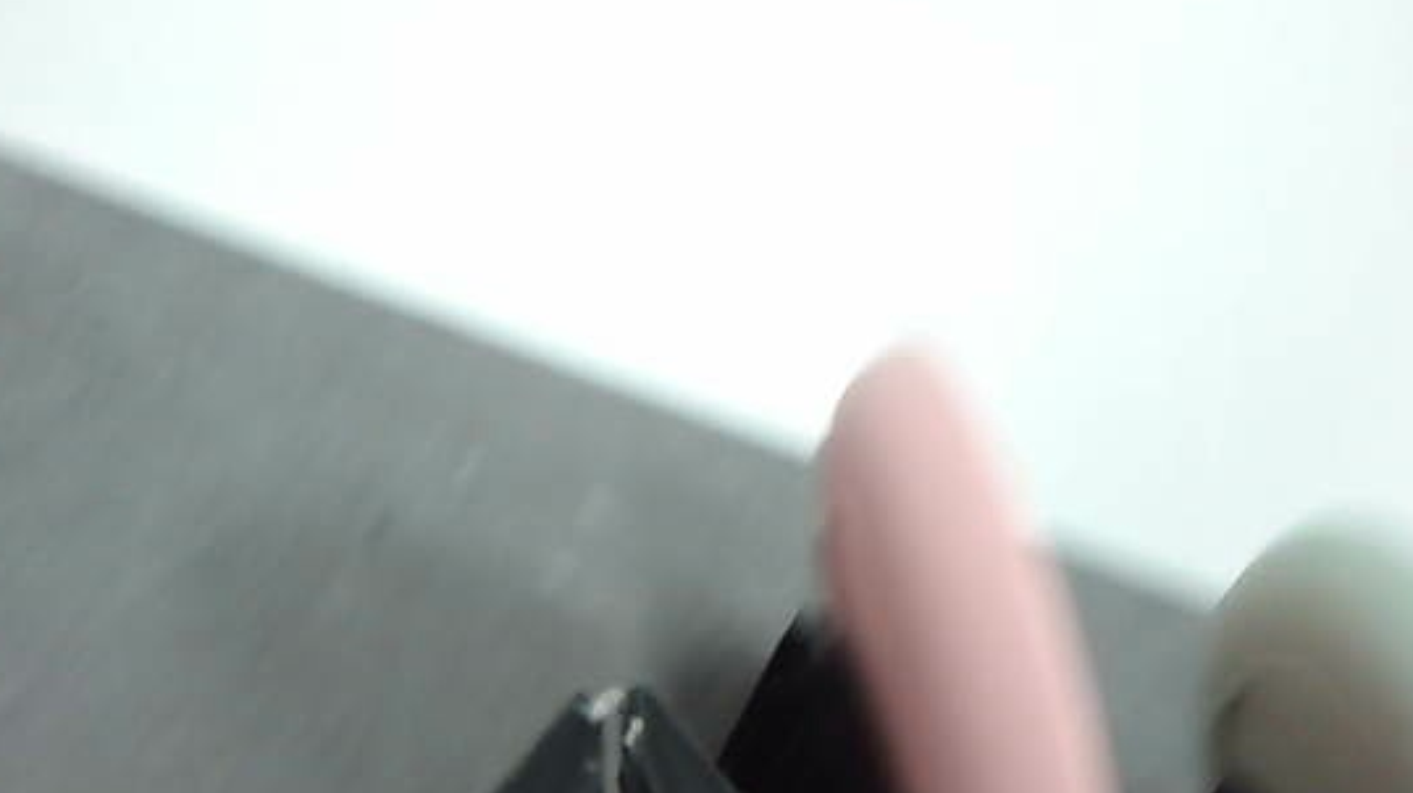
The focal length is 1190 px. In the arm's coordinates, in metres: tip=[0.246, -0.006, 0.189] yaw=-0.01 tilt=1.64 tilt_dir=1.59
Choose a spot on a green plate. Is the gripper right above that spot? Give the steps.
Green plate: at (1327, 731)
Where the gripper would land: below the image
Offset right in the image ≈ 0.208 m
Offset up in the image ≈ 0.170 m
Image right, in the arm's axes = (cos(yaw), sin(yaw)) = (cos(-0.01), sin(-0.01)) = (1.000, -0.010)
Image up, in the arm's axes = (-sin(yaw), cos(yaw)) = (0.010, 1.000)
Move = offset right · image right + offset up · image up = 0.208 · (1.000, -0.010) + 0.170 · (0.010, 1.000) = (0.210, 0.168) m
Goal = tip + move = (0.246, -0.006) + (0.210, 0.168) = (0.456, 0.162) m
Length of the move = √(0.210² + 0.168²) = 0.269 m
Lined up (within 0.02 m)? 0.269 ≥ 0.02, so no
